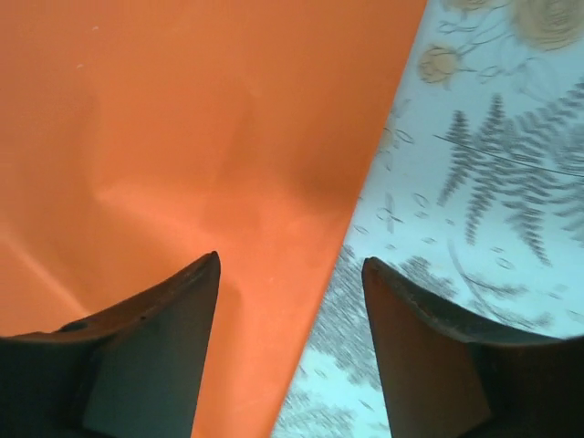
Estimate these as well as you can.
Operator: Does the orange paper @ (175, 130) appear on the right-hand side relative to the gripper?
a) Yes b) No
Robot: b)
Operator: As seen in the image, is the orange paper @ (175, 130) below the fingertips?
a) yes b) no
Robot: b)
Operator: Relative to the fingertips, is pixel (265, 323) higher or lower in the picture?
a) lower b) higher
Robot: a)
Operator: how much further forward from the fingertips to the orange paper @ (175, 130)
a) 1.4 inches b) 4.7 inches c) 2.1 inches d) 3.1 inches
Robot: d)
